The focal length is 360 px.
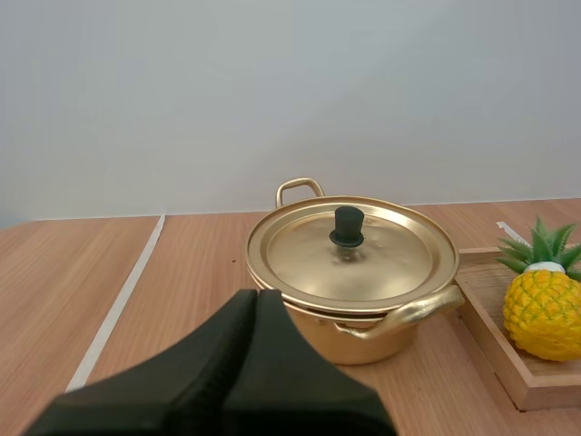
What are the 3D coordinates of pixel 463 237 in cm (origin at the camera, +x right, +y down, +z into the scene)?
(20.8, 3.0, 43.6)

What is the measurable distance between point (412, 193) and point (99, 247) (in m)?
0.42

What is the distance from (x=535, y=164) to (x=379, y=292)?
0.40m

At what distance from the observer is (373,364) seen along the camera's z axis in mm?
276

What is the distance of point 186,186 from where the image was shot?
1.577 ft

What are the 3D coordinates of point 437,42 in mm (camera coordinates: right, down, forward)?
(165, -199, 409)

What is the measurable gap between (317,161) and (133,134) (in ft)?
0.77

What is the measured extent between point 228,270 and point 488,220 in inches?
13.70

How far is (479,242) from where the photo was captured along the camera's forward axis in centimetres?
42.5

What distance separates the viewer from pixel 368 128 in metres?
0.46

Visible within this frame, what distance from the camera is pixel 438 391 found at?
0.835ft

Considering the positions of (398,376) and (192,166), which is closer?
(398,376)

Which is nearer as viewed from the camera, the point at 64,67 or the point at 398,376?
the point at 398,376

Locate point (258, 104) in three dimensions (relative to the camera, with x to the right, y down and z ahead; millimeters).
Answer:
(-45, -133, 432)

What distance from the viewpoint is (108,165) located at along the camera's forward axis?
1.508ft

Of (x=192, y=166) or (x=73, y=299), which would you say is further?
(x=192, y=166)

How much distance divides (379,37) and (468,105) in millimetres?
147

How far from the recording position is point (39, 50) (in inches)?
15.31

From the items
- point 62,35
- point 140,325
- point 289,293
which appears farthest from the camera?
point 62,35

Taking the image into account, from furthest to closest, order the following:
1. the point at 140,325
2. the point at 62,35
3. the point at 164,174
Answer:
the point at 164,174
the point at 62,35
the point at 140,325

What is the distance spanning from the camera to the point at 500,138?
0.47 metres

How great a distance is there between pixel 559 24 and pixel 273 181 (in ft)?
1.26

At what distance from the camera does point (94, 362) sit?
11.08 inches
